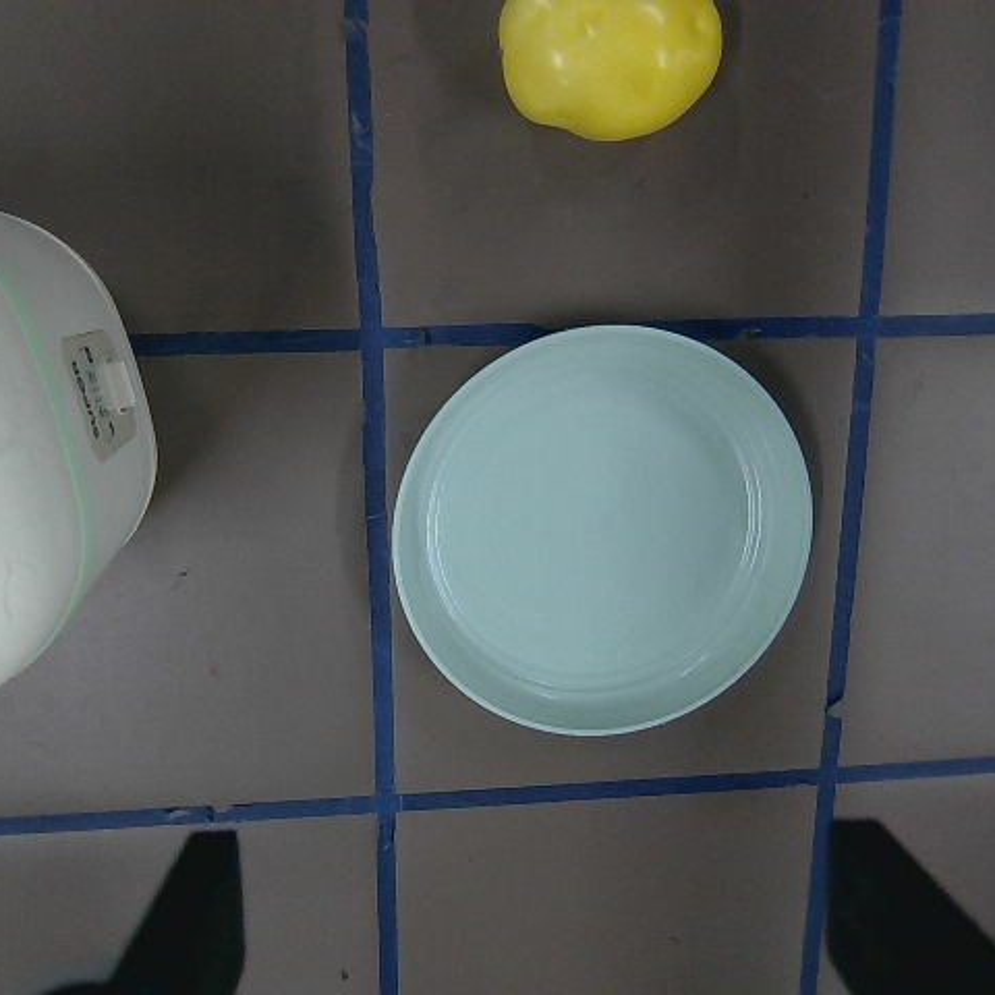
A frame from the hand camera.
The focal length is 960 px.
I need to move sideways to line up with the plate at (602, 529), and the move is 5.8 cm to the right.
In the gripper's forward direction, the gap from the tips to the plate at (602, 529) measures 31.2 cm.
